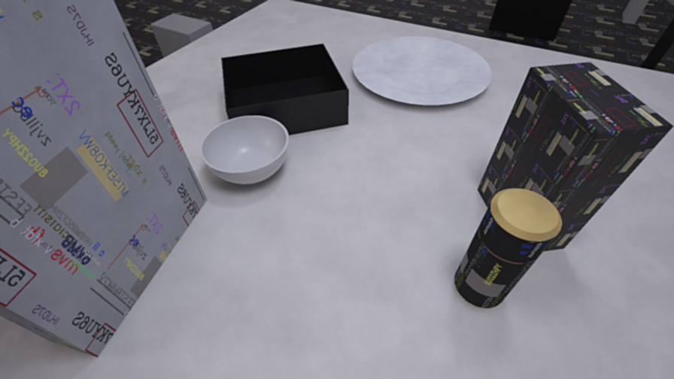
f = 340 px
Of the can @ x=505, y=246 and the bowl @ x=245, y=149, the shallower in depth is the can.
In the depth comparison of the box @ x=572, y=142 and the plate @ x=422, y=70, the closer one is the box.
In this image, the depth of the surface at x=292, y=212 is roughly 44 cm.
The plate @ x=422, y=70 and the can @ x=505, y=246 are 49 cm apart.
The z-distance from the camera to the surface at x=580, y=353 is 32 cm.
The straight-line distance between the bowl @ x=245, y=149 and the box @ x=572, y=142 is 41 cm.
